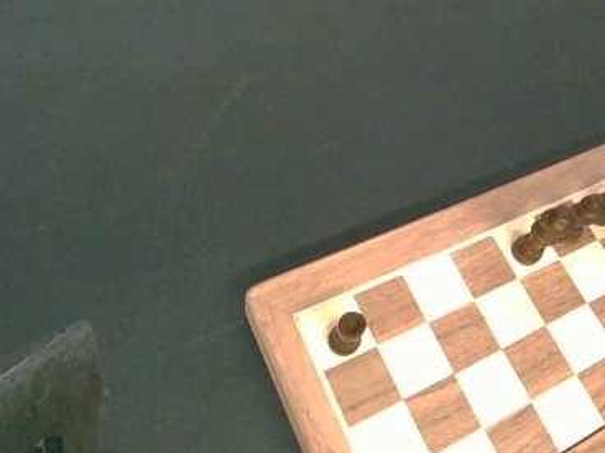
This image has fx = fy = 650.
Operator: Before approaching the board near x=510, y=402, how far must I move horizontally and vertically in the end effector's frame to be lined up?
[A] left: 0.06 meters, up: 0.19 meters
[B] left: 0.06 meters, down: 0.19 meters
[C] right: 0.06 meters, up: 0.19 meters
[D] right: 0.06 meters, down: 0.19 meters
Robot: [D] right: 0.06 meters, down: 0.19 meters
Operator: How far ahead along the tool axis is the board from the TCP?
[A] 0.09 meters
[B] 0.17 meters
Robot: [B] 0.17 meters
